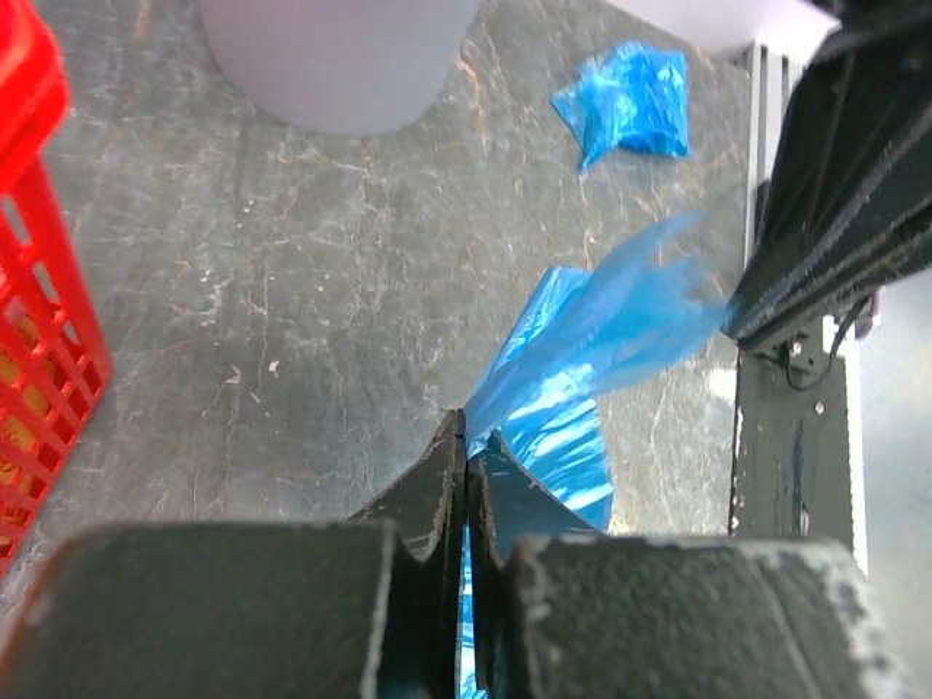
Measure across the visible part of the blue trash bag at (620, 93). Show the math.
Physical size ≈ 9.9 cm
Endpoints: (614, 49), (629, 149)
Size in pixels = √((629 - 614)² + (149 - 49)²) = 101 px
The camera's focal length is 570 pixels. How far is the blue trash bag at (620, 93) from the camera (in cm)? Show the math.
Distance = focal length × physical size / size in pixels = 570 × 9.9 / 101 = 55.9 cm
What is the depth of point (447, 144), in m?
0.474
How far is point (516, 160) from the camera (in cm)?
49.1
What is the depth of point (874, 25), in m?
0.134
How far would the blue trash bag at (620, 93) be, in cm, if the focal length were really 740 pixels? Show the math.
Distance = focal length × physical size / size in pixels = 740 × 9.9 / 101 = 72.5 cm
